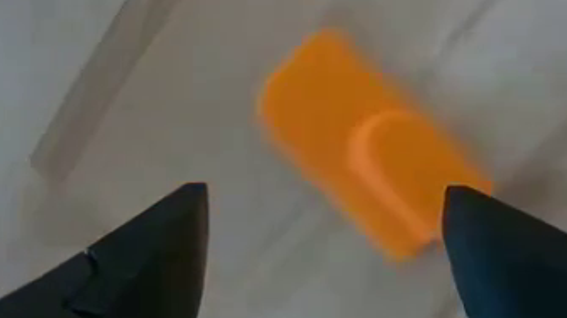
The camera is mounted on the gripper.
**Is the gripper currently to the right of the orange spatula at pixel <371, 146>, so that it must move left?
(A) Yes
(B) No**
B

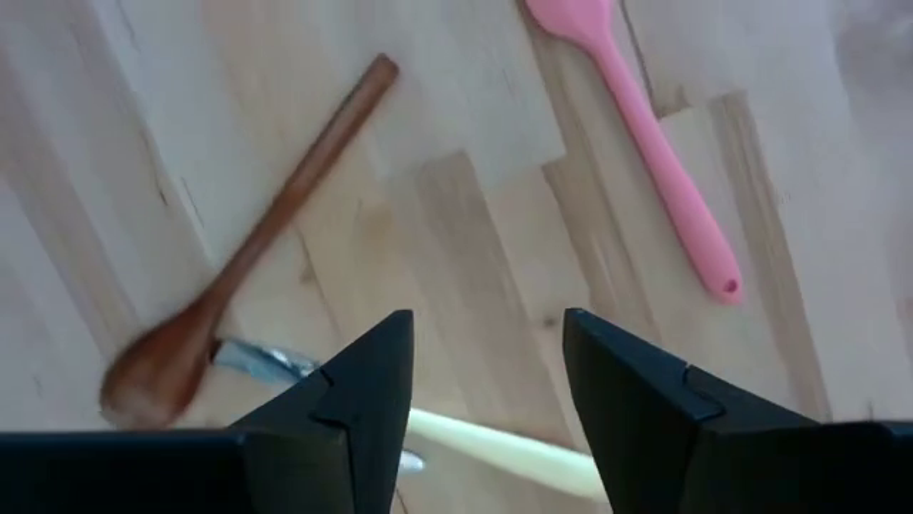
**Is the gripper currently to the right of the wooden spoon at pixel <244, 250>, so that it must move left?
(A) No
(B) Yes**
B

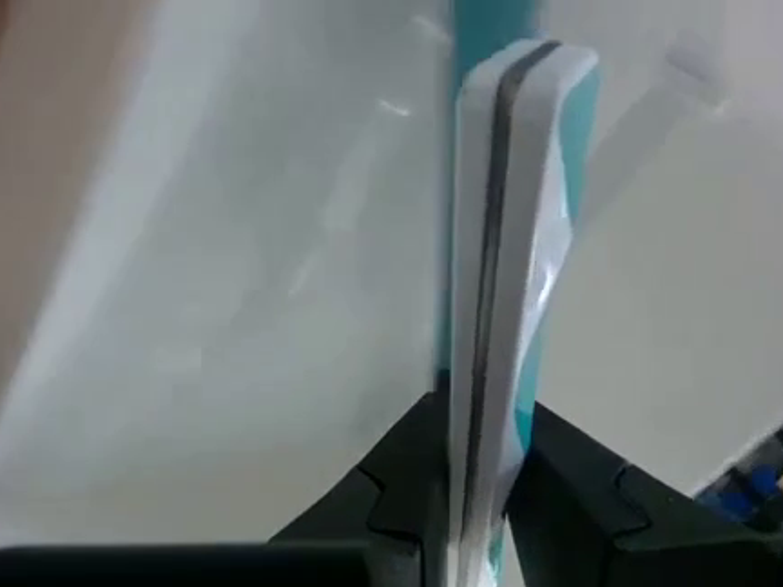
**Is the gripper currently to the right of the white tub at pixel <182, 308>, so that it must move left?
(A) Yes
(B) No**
A

